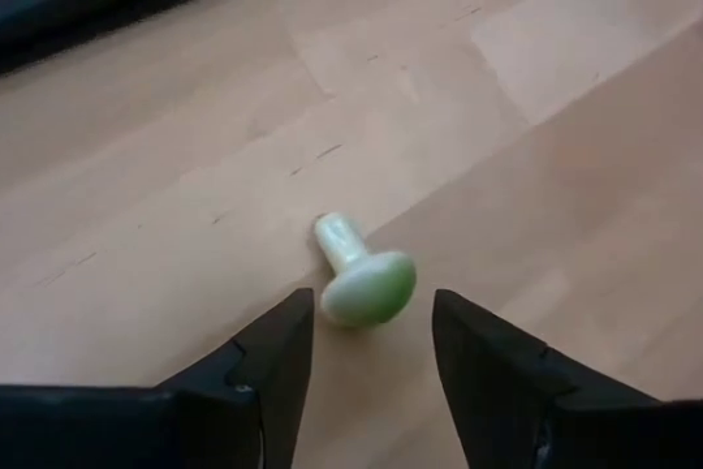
To touch the white stem at (340, 240), the robot must shift its gripper 7mm to the left, 13mm up and 20mm forward.
